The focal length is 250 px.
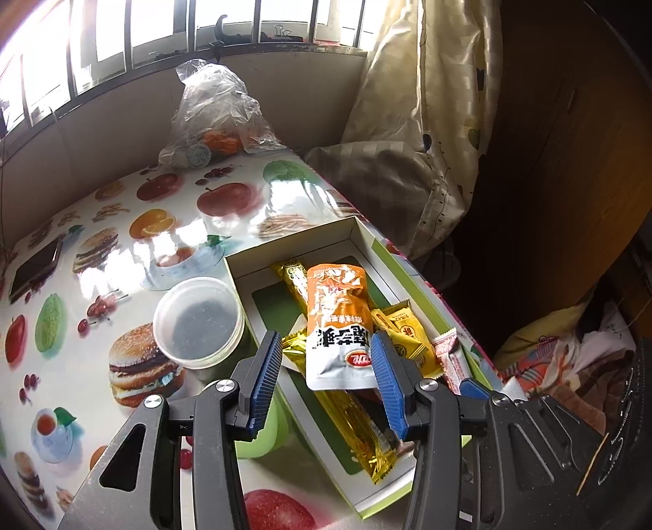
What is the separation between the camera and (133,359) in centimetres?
18.2

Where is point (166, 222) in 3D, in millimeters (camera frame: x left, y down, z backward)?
(221, -72, -297)

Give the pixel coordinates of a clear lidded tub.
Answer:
(200, 322)

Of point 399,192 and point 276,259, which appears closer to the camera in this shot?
point 276,259

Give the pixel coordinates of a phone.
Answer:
[37,269]

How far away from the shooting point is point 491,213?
2.305ft

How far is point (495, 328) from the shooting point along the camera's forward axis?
2.579ft

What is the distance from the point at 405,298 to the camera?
24.1 cm

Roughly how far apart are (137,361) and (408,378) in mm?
237

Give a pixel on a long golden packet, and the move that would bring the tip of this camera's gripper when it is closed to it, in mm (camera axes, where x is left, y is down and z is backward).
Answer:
(359, 432), offset (-25, 78, -22)

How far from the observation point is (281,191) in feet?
1.159

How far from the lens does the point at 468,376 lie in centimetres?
17.4

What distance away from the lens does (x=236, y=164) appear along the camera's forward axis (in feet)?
1.321

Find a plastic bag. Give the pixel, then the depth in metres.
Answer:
(220,118), 0.330 metres

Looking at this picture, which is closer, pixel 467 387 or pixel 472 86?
pixel 467 387

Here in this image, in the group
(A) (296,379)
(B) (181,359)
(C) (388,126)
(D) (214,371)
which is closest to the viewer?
(B) (181,359)

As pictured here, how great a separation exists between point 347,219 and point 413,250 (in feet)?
1.121

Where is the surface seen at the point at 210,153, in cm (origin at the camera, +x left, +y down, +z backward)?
(20.6, -21.9, -38.4)

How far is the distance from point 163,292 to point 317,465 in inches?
8.95

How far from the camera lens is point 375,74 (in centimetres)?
48.3

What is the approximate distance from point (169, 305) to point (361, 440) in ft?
0.561
